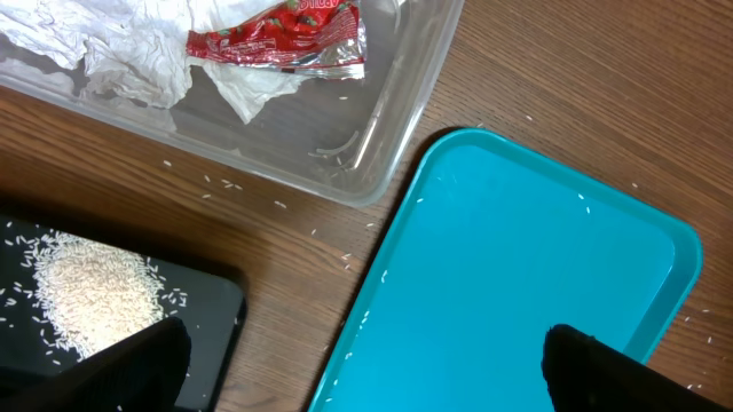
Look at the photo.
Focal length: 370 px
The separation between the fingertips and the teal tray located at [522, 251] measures 29.8 cm.
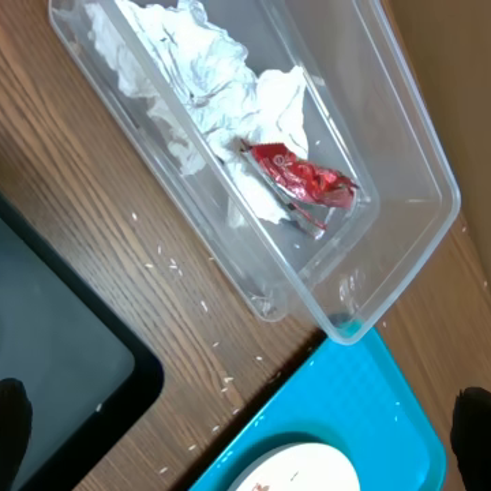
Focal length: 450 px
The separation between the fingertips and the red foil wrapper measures 32.5 cm.
